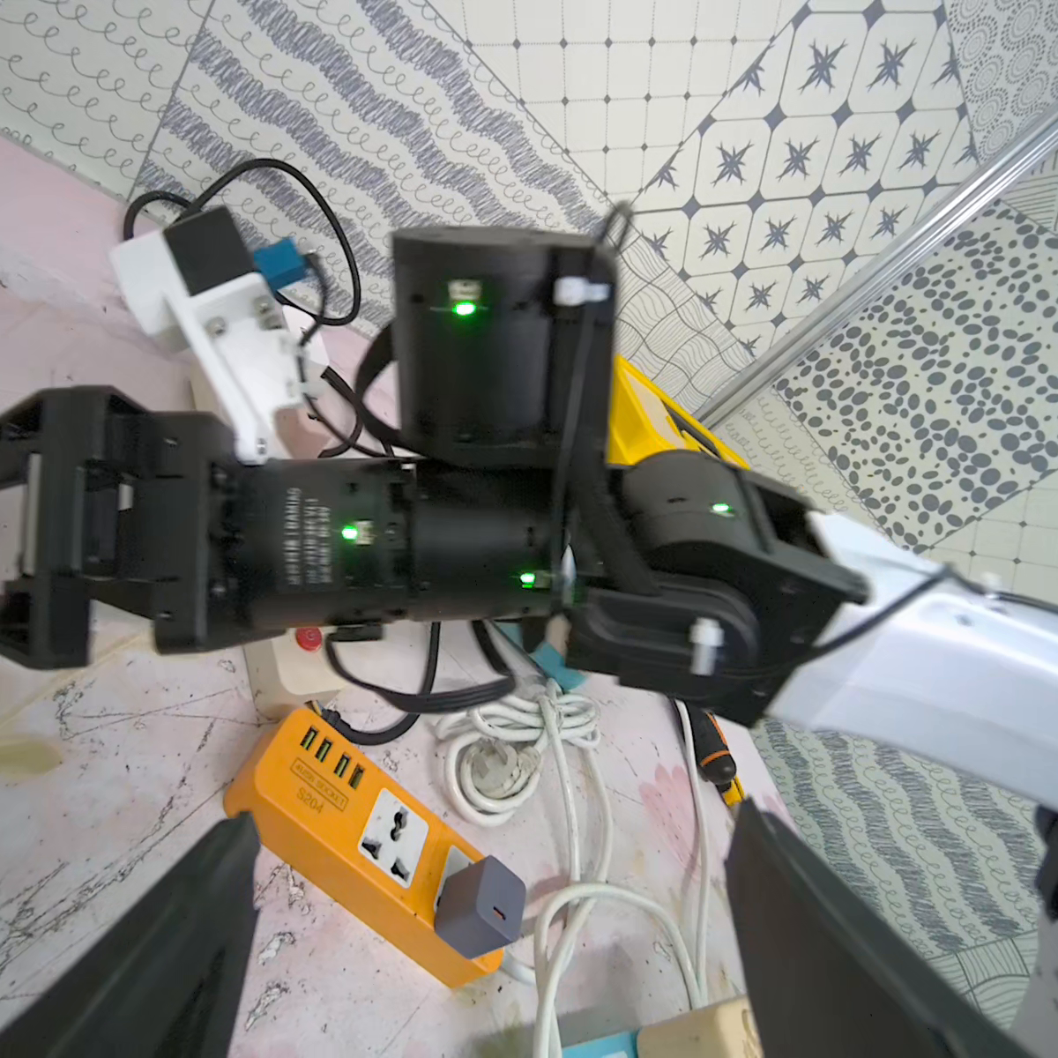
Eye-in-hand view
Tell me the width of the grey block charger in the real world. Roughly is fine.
About 48 mm
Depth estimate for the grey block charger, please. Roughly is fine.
About 277 mm
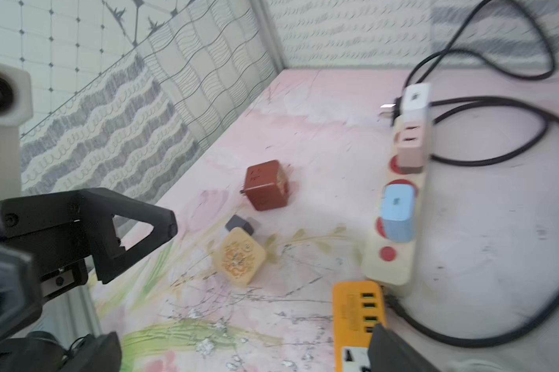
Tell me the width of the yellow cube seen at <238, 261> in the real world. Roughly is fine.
About 56 mm
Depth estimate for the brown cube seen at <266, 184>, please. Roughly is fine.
About 411 mm
